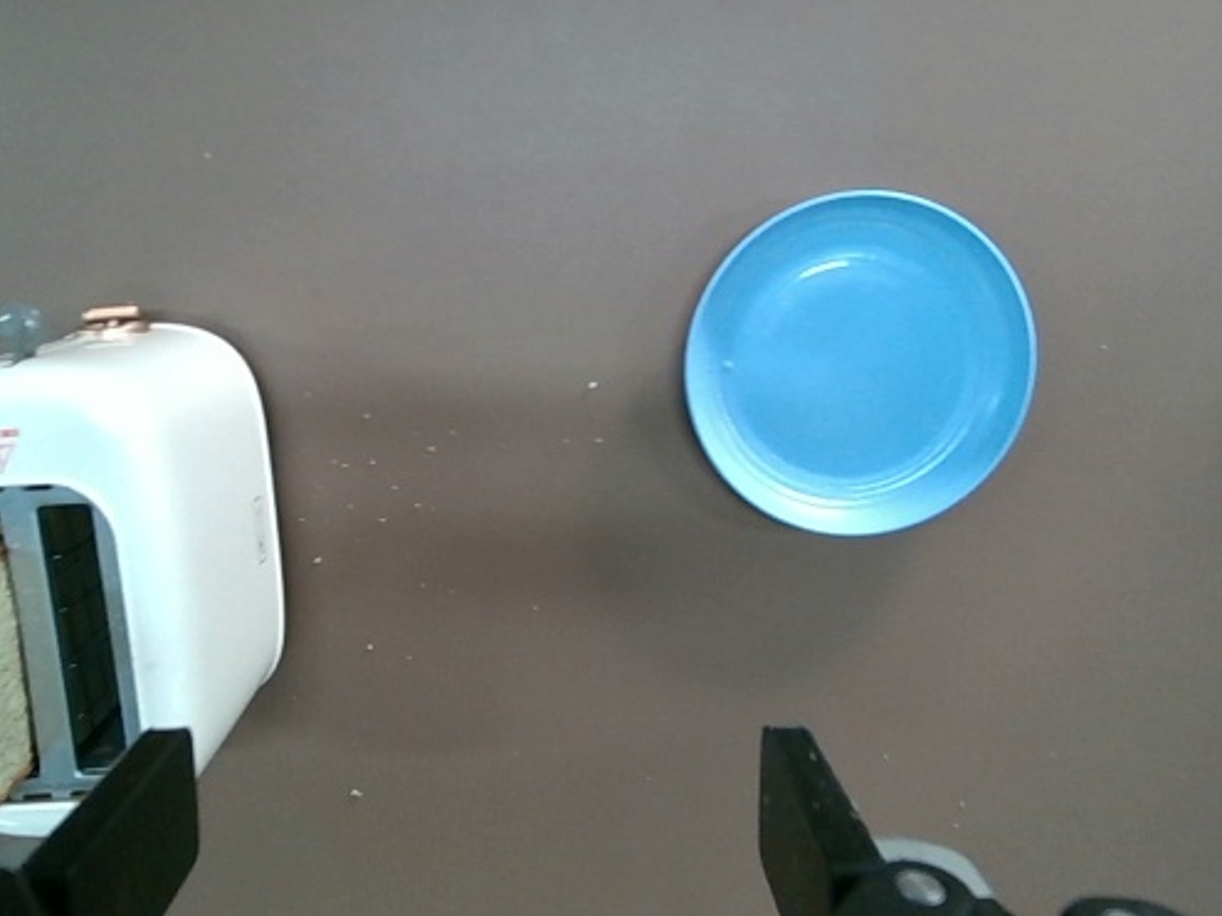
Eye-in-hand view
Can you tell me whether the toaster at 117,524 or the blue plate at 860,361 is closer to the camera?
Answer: toaster
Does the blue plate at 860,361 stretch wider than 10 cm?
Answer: Yes.
